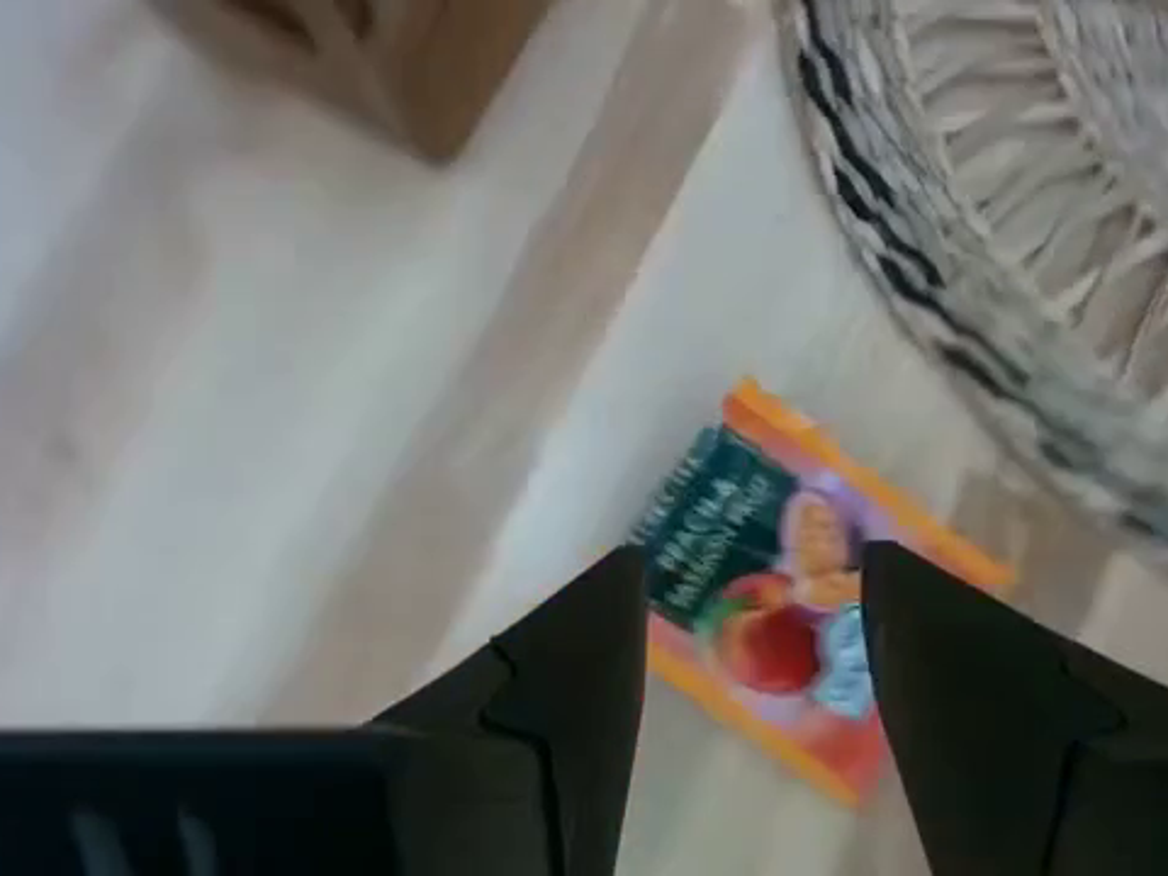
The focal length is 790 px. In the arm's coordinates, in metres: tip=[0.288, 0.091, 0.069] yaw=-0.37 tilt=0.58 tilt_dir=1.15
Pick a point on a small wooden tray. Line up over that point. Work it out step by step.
Small wooden tray: at (405, 62)
Going straight down, the gripper lands at: (725, 602)
Gap right in the picture ≈ -0.066 m
Gap up in the picture ≈ 0.106 m
Picture right, in the arm's axes = (cos(yaw), sin(yaw)) = (cos(-0.37), sin(-0.37)) = (0.932, -0.362)
Picture up, in the arm's axes = (-sin(yaw), cos(yaw)) = (0.362, 0.932)
Move = gap right * picture right + gap up * picture up = -0.066 * (0.932, -0.362) + 0.106 * (0.362, 0.932) = (-0.023, 0.123) m
Target = tip + move = (0.288, 0.091) + (-0.023, 0.123) = (0.265, 0.214) m
Distance to move = sqrt((-0.023)^2 + 0.123^2) = 0.125 m
Lined up already (within 0.02 m)? 0.125 >= 0.02, so no
